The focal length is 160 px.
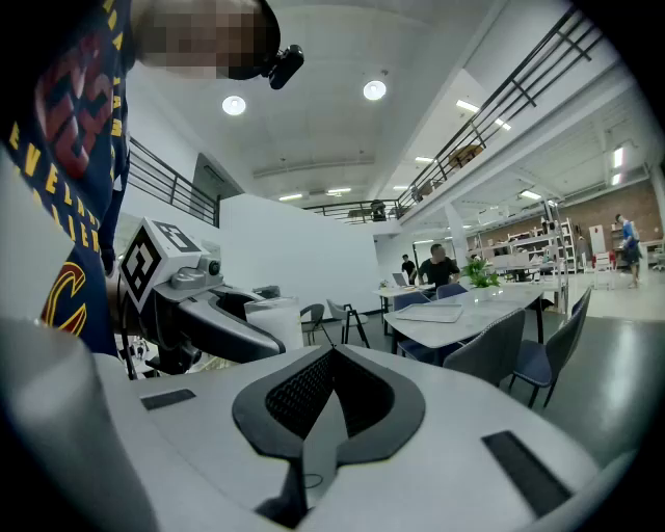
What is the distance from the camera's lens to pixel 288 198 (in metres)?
7.352

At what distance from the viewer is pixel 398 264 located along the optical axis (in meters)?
6.324

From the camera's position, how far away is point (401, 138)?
4.016 meters

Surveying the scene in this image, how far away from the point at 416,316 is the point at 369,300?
2.979 m

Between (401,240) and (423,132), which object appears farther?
(401,240)

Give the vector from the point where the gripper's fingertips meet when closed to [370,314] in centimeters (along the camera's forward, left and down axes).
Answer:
(381.7, -96.9, 120.0)

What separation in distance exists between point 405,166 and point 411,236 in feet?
10.282

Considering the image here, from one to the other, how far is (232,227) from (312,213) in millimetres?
2088

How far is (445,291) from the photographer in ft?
4.251

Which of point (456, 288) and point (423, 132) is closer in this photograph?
point (456, 288)

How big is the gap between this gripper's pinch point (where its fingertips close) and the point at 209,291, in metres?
0.155

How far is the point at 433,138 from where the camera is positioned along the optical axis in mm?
4165

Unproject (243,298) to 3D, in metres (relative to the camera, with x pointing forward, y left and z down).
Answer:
(0.190, 0.119, 0.043)

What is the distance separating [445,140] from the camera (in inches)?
164.35

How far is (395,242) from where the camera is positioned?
638.4cm

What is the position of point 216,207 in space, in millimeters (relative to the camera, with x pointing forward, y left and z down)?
(3567, 3185, -1609)

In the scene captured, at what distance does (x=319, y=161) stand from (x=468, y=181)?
5.498 metres

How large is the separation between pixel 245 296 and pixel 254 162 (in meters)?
7.010

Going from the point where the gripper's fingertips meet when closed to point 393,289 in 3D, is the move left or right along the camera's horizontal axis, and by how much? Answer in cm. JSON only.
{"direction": "right", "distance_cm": 90.3}

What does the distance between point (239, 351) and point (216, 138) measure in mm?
5586

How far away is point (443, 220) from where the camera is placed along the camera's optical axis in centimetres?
537.3

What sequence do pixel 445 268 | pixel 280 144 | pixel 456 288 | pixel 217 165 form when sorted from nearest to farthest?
pixel 456 288
pixel 445 268
pixel 217 165
pixel 280 144

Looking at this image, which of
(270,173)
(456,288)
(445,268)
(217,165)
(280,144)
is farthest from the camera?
(270,173)

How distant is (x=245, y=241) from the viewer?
138.52 inches

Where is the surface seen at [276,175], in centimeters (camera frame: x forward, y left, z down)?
(598.3, 241.9, -391.1)

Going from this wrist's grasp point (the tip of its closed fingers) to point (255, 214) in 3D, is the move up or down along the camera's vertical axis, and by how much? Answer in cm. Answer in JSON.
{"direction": "up", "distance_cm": 132.7}

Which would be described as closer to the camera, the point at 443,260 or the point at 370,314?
the point at 443,260
